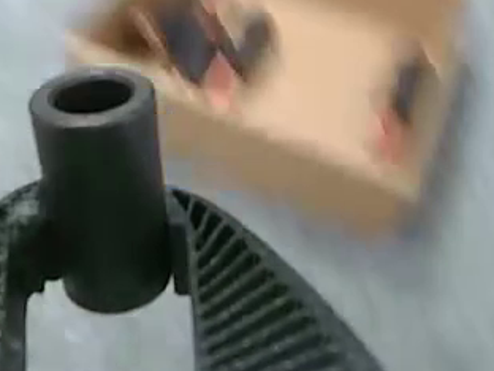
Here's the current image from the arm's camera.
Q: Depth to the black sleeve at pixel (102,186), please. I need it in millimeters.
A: 116 millimeters
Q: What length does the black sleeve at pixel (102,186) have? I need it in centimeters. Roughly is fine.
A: 4 centimeters
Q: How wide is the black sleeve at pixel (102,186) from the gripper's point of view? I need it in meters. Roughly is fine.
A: 0.02 meters
